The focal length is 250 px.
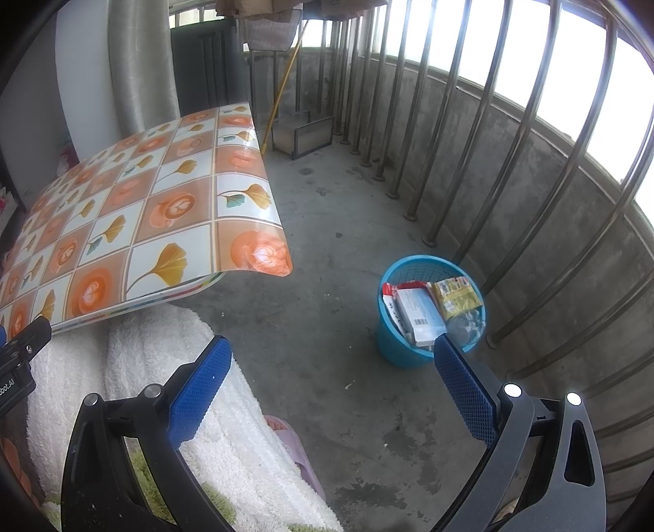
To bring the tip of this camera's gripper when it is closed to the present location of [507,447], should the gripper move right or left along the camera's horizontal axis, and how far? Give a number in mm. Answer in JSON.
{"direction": "right", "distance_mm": 47}

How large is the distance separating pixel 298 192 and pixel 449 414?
94.0cm

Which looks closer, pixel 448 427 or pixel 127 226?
pixel 127 226

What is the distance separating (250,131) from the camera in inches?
15.44

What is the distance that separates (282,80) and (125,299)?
129.8 centimetres

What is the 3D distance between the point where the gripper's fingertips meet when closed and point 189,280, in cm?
12.8

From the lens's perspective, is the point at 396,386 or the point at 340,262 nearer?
the point at 396,386

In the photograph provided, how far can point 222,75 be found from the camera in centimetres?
68.4

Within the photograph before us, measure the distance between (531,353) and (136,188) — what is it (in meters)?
1.041

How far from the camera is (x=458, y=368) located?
0.282ft

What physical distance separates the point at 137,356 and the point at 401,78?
106.9 cm

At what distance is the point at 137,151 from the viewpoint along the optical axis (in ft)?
1.141

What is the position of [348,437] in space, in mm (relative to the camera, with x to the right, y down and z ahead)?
(33, 381, 484)

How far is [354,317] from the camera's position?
67.6 cm

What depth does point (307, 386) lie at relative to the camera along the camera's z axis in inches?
21.73

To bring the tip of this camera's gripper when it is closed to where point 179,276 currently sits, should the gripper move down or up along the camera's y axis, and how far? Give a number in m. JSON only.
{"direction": "up", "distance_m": 0.031}

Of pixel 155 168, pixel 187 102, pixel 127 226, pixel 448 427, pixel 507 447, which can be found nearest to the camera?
pixel 507 447

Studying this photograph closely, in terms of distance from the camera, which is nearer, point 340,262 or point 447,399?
point 447,399

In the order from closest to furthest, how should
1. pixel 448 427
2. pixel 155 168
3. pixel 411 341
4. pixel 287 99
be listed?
1. pixel 155 168
2. pixel 411 341
3. pixel 448 427
4. pixel 287 99

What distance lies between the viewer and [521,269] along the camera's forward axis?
61.6 cm

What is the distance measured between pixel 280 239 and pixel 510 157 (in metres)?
0.567

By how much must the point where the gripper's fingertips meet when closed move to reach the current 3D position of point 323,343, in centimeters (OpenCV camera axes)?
(-3.0, 15.1, 49.4)

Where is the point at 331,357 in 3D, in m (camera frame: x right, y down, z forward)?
(-0.008, 0.218, 0.602)

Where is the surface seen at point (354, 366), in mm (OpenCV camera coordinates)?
(50, 237, 593)

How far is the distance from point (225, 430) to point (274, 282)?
0.565 m

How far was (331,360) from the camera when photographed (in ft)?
1.961

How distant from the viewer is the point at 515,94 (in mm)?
377
